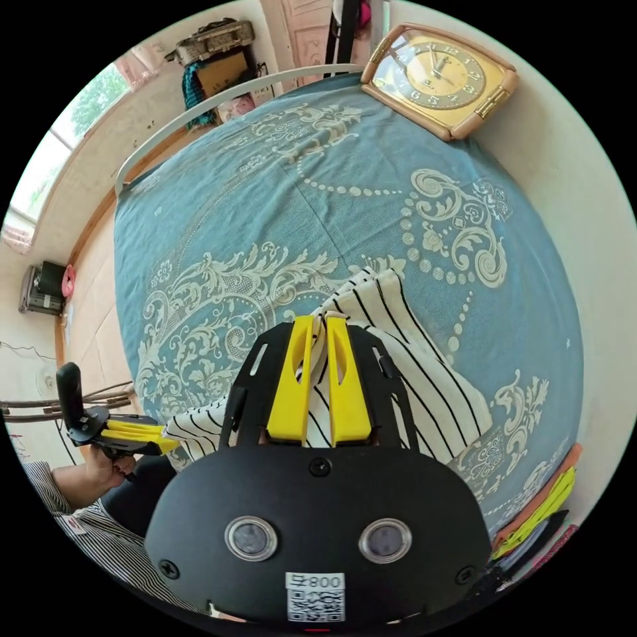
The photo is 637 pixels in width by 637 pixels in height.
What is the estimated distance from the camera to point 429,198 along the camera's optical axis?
29.0 cm

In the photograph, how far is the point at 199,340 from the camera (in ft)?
0.955

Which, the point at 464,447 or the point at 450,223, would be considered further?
the point at 450,223

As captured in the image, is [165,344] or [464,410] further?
[165,344]

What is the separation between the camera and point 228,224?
0.310 metres

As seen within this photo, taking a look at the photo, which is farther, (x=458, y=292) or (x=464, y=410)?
(x=458, y=292)

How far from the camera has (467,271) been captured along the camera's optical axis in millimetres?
274

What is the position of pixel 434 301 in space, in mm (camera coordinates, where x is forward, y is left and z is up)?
(276, -191, 41)

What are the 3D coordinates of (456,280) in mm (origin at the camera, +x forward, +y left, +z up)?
(275, -243, 82)

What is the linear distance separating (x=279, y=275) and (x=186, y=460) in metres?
0.418

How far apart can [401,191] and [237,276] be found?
359 mm

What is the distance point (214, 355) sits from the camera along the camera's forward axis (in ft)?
0.941

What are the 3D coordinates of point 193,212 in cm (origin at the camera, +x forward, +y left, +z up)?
(32.1, 29.4, 26.0)

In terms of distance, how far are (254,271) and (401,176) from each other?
36.3 cm

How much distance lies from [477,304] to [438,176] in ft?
1.005

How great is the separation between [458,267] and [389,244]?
0.138m

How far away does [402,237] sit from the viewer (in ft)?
0.945

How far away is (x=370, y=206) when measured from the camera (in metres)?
0.296

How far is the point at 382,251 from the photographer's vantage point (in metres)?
0.288

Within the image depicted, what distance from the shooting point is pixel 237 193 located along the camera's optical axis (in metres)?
0.317

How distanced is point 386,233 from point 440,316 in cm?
17.0
